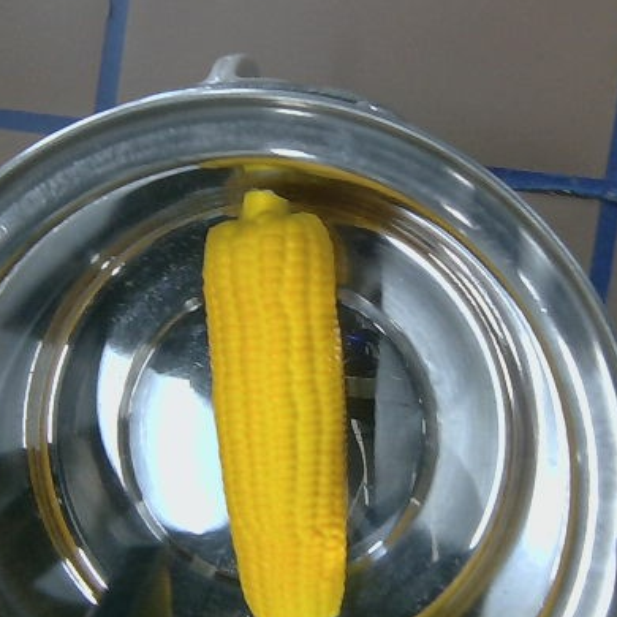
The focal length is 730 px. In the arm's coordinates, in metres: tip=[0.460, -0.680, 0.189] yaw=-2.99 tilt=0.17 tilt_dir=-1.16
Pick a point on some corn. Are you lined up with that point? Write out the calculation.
Corn: at (268, 263)
Spot straight below the gripper: (380, 452)
Error right in the image ≈ -0.037 m
Error up in the image ≈ 0.073 m
Image right, in the arm's axes = (cos(yaw), sin(yaw)) = (cos(-2.99), sin(-2.99)) = (-0.989, -0.151)
Image up, in the arm's axes = (-sin(yaw), cos(yaw)) = (0.151, -0.989)
Move = error right × image right + error up × image up = -0.037 × (-0.989, -0.151) + 0.073 × (0.151, -0.989) = (0.048, -0.067) m
New position = tip + move = (0.460, -0.680) + (0.048, -0.067) = (0.508, -0.747) m
Length of the move = √(0.048² + (-0.067)²) = 0.082 m
Lined up (within 0.02 m)? 0.082 ≥ 0.02, so no
